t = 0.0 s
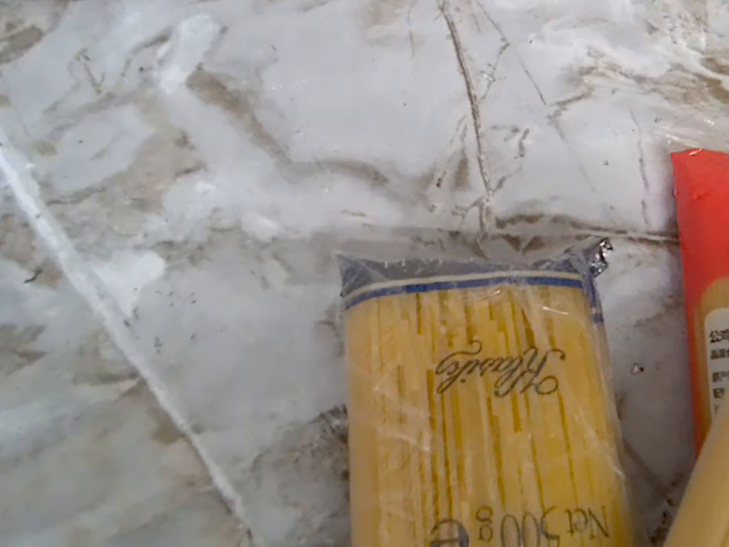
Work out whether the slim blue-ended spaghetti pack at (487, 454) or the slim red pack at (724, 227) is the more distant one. The slim red pack
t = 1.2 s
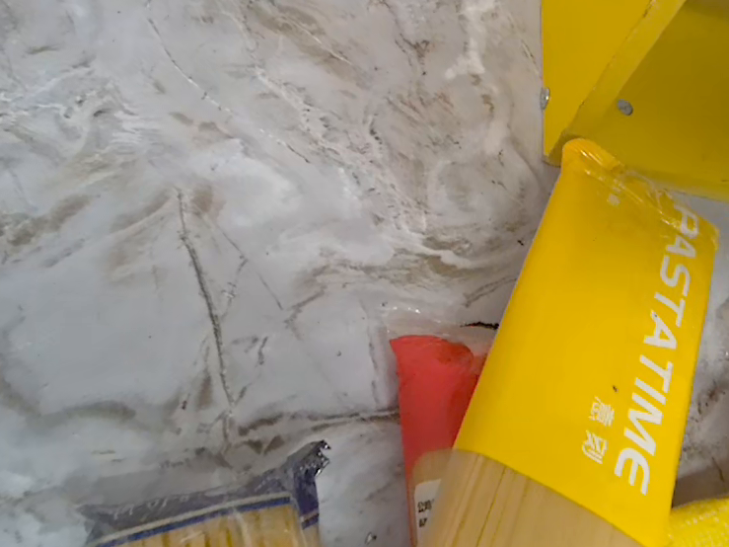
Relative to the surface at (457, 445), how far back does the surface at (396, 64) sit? 11.3cm
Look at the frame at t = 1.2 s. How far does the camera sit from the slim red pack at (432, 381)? 26.1cm
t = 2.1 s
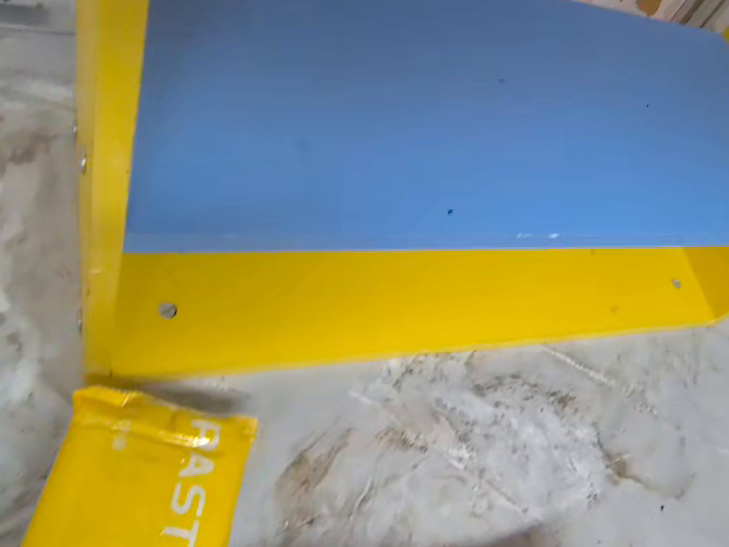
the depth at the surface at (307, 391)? 42.3cm
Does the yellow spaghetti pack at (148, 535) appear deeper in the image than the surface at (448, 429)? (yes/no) No
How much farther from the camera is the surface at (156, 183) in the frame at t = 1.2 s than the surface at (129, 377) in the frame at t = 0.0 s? 10.9cm
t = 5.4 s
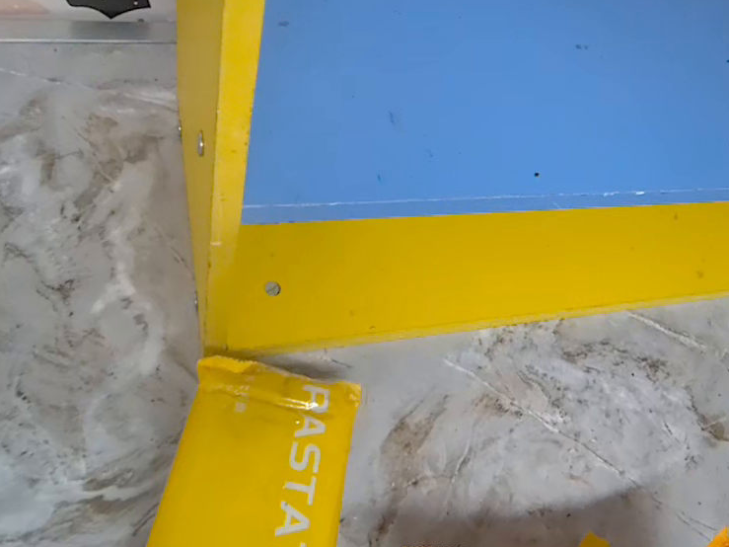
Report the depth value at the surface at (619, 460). 42.6cm
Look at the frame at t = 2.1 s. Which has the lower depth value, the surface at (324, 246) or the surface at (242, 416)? The surface at (324, 246)
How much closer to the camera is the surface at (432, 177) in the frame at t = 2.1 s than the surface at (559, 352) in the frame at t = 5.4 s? 11.6cm
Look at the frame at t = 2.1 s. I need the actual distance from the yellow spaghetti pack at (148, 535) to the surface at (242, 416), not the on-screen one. 7.2cm
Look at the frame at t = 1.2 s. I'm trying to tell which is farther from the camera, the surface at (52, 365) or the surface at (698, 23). The surface at (698, 23)
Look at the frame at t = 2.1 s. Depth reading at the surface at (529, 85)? 41.0cm
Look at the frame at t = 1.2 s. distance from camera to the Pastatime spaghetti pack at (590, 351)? 25.0cm
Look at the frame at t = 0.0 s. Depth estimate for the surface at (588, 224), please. 21.8cm
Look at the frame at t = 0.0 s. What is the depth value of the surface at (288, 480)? 18.6cm
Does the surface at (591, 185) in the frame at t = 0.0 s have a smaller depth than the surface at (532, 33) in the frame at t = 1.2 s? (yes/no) Yes
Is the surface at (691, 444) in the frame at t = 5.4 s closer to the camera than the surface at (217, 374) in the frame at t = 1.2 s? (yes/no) No
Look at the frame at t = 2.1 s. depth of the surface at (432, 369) 45.8cm
